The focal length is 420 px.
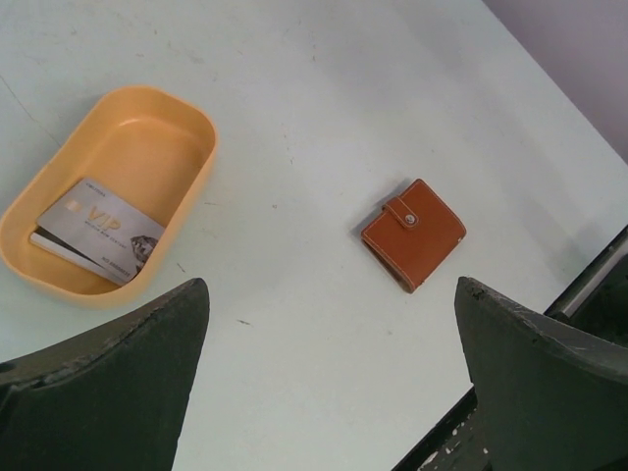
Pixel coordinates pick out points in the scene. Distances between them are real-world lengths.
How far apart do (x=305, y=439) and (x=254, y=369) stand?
6.8 centimetres

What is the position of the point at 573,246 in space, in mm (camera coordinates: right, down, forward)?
(323, 14, 505)

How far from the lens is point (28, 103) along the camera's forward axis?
1.268 ft

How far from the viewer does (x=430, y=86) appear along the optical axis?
1.806ft

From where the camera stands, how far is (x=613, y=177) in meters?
0.586

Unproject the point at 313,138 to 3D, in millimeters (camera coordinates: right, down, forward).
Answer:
(0, -105, 460)

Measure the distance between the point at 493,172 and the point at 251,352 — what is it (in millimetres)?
368

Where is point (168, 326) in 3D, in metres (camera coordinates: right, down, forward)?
(-0.039, 0.024, 0.114)

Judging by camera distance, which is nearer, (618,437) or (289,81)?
(618,437)

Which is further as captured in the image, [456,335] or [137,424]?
[456,335]

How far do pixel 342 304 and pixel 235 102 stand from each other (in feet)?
0.787

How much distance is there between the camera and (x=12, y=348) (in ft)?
1.006

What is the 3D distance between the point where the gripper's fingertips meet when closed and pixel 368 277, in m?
0.264

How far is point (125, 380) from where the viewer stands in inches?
3.59

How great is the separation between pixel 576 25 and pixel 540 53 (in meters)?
0.068

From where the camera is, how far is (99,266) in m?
0.338

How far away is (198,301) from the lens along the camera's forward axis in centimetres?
13.8

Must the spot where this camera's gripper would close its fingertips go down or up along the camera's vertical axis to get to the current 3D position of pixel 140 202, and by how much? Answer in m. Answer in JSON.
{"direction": "up", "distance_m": 0.047}

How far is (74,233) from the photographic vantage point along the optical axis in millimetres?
343

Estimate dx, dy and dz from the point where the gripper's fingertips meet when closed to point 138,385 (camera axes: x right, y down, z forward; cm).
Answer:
(-4.6, 1.6, -5.1)

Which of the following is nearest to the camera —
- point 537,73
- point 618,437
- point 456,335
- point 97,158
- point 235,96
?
point 618,437

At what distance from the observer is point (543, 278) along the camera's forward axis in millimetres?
470

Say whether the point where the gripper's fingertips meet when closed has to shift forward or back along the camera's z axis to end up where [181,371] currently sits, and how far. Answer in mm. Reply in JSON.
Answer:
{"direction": "back", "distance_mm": 27}

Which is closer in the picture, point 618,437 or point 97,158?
point 618,437

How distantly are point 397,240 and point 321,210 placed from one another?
0.082 m

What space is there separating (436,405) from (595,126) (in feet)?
1.923

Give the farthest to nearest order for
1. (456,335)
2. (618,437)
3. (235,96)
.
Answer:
(235,96) > (456,335) > (618,437)
